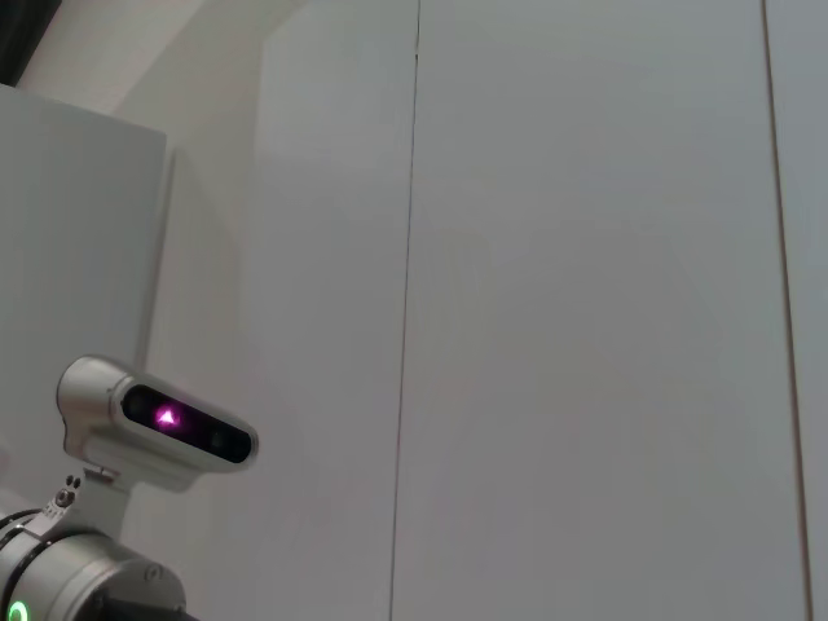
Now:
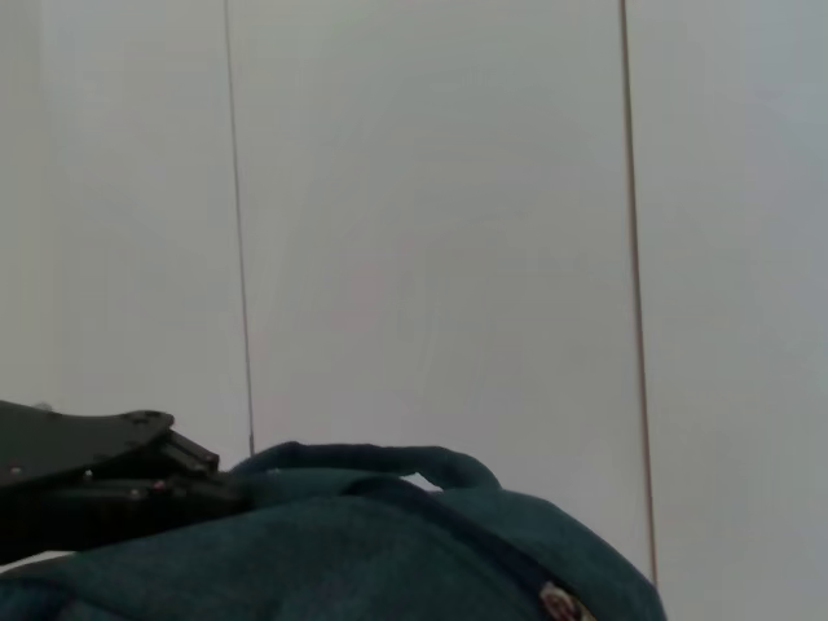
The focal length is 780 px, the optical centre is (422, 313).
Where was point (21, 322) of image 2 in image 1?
[185, 513]
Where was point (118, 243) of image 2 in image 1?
[286, 452]
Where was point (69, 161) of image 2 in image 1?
[254, 371]
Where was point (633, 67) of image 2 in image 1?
[802, 361]
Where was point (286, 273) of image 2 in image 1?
[441, 506]
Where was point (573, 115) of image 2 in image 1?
[741, 397]
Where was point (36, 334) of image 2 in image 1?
[198, 527]
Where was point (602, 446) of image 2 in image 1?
out of view
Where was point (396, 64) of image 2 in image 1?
[564, 326]
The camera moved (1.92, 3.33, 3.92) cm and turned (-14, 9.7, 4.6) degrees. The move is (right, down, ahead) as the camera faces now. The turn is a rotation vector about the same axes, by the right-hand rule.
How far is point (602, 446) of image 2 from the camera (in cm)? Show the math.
Match in image 1: out of view, so can't triangulate
Depth by eye ≈ 44.6 cm
